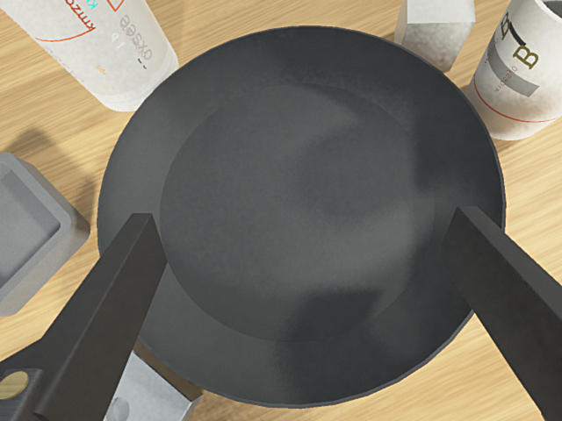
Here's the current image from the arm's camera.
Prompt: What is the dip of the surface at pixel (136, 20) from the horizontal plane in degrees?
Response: 90

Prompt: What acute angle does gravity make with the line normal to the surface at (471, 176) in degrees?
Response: 50

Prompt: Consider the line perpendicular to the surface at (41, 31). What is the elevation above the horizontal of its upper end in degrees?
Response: 0

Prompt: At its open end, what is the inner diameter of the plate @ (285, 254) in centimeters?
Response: 17.4

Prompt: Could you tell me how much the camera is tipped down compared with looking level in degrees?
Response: 70

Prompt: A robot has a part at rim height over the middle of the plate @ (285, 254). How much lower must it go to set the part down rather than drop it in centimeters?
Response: 2.1

